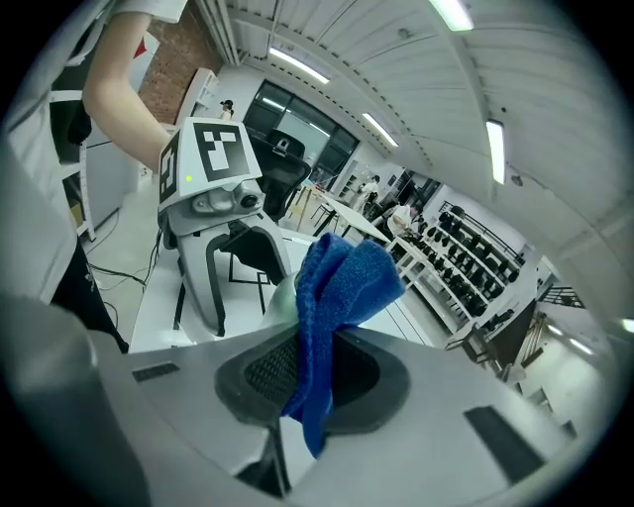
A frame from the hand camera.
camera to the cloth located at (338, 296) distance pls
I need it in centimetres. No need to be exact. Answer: 8 centimetres
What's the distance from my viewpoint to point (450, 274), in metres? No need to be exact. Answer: 2.32 metres
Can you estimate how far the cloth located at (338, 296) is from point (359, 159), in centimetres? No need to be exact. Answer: 538 centimetres
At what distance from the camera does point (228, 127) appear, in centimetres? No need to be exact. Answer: 11 centimetres
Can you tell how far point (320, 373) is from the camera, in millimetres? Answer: 77 millimetres
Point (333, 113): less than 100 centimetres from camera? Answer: No
